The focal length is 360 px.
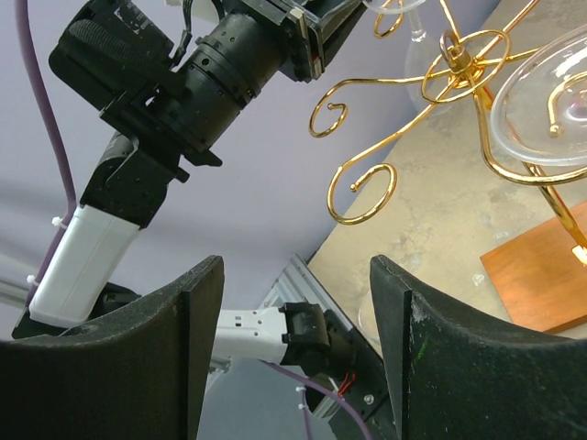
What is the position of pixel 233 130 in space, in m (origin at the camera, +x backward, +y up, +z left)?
(-0.693, 0.182, 0.127)

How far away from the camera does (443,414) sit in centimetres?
7.7

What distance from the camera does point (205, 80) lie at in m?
0.265

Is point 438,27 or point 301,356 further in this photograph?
point 438,27

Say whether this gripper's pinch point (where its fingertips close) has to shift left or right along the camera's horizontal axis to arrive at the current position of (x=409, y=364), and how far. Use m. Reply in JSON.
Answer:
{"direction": "right", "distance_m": 0.031}

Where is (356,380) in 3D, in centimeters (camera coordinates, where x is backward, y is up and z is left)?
(-54.9, -23.9, -8.7)

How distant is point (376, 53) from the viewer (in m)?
0.716

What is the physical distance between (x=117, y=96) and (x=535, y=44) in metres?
0.669

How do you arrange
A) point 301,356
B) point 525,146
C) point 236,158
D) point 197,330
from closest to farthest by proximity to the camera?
point 197,330, point 525,146, point 301,356, point 236,158

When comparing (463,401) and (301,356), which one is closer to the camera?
(463,401)

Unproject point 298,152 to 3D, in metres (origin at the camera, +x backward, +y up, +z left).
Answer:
(-0.750, 0.150, 0.002)

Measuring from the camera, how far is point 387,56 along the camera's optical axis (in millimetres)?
726

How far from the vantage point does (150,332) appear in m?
0.077

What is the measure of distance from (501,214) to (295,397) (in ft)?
1.475

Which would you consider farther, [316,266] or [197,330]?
[316,266]

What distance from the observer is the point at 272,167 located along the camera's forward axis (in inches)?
29.37

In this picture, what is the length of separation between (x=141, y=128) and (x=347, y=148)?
56.0 centimetres

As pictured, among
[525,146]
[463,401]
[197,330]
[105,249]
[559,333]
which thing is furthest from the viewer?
[559,333]

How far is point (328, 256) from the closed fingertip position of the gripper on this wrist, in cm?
61.3

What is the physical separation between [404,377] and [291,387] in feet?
1.975

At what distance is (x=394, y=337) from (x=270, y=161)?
655 mm

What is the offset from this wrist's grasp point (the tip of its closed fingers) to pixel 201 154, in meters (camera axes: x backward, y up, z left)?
(-0.137, 0.072, 0.077)

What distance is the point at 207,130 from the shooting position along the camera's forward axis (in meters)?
0.277

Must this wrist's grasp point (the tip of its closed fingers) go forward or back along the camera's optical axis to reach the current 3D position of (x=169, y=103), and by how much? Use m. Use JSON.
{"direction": "forward", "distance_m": 0.114}

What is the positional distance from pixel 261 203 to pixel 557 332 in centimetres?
55.0

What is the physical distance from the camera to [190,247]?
76.2 centimetres

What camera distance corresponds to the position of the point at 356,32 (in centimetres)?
68.8
